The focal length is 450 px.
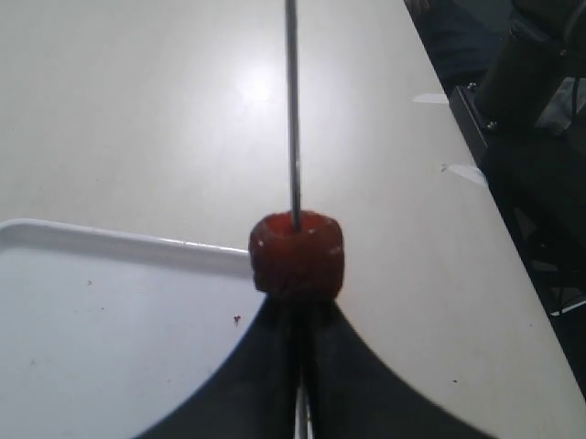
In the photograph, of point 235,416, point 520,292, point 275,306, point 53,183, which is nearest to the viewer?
point 235,416

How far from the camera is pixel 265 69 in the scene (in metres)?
0.522

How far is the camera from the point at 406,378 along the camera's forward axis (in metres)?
0.293

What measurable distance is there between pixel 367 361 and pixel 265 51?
20.27 inches

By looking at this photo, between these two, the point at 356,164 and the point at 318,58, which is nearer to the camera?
the point at 356,164

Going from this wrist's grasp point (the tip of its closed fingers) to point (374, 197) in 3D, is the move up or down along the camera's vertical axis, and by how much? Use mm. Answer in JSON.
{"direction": "up", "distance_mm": 34}

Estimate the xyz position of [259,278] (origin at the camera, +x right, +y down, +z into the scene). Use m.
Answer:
(-0.007, 0.018, 0.101)

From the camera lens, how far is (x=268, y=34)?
57.9 cm

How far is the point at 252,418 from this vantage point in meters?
0.063

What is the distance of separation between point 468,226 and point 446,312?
0.092 metres

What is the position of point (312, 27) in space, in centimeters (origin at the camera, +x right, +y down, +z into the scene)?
(2.9, -22.8, 60.3)

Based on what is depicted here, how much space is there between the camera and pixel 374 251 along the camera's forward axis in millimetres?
359

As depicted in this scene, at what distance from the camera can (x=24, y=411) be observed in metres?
0.255

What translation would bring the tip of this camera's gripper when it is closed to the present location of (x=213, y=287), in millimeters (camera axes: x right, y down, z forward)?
(-57, 31, 201)

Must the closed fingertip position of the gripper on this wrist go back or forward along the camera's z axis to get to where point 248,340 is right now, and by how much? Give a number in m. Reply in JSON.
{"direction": "back", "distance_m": 0.031}

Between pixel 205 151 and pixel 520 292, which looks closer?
pixel 520 292

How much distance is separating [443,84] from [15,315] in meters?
0.485

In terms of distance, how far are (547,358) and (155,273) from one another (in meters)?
0.279

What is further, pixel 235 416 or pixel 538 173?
pixel 538 173

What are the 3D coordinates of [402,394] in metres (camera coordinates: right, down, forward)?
(0.017, 0.030, 0.069)

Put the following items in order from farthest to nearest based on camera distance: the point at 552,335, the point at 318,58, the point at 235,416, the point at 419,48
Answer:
1. the point at 419,48
2. the point at 318,58
3. the point at 552,335
4. the point at 235,416

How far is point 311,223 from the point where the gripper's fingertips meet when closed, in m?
0.033

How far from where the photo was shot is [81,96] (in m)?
0.453

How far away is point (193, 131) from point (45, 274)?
186mm

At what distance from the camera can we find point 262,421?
0.062 meters

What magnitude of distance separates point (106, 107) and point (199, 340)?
0.876 ft

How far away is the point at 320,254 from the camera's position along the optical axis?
99 millimetres
